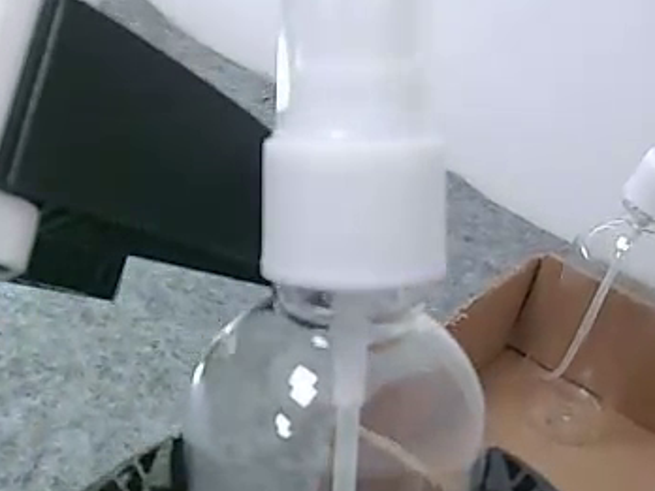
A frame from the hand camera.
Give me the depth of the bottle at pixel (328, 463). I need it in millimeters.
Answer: Roughly 107 mm from the viewpoint.
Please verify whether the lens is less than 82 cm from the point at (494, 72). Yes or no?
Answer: yes
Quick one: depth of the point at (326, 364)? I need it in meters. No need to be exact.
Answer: Roughly 0.11 m from the viewpoint.
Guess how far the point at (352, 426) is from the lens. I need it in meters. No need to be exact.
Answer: The point at (352, 426) sits about 0.11 m away.
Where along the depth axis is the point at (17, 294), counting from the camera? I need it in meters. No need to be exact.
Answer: Its depth is about 0.34 m.
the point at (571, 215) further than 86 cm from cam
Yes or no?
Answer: no
